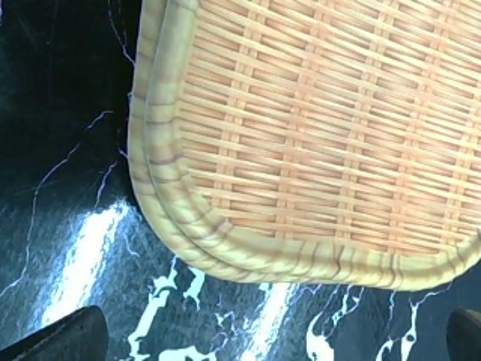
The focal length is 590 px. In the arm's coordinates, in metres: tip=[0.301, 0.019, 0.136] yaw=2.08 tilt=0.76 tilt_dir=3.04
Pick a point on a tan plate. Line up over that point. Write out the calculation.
Tan plate: pixel (364, 38)
Spot straight below the gripper: (161, 231)
Offset right in the image ≈ 0.095 m
Offset up in the image ≈ 0.078 m
Image right, in the arm's axes = (cos(yaw), sin(yaw)) = (cos(2.08), sin(2.08)) = (-0.487, 0.873)
Image up, in the arm's axes = (-sin(yaw), cos(yaw)) = (-0.873, -0.487)
Move = offset right × image right + offset up × image up = 0.095 × (-0.487, 0.873) + 0.078 × (-0.873, -0.487) = (-0.114, 0.045) m
Goal = tip + move = (0.301, 0.019) + (-0.114, 0.045) = (0.187, 0.064) m
Length of the move = √((-0.114)² + 0.045²) = 0.123 m
Already lined up (within 0.02 m)? 0.123 ≥ 0.02, so no
